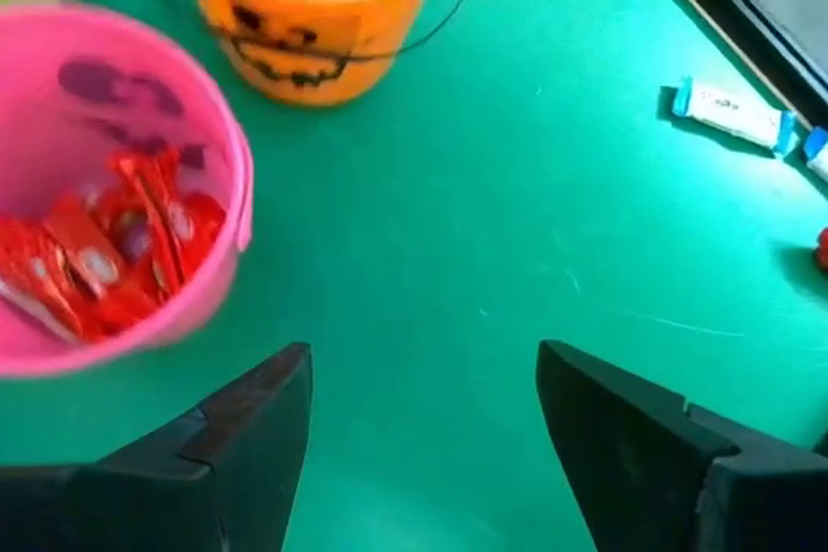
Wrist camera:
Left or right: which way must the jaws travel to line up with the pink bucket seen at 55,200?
left
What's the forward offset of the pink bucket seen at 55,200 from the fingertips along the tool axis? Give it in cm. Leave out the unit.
16.5
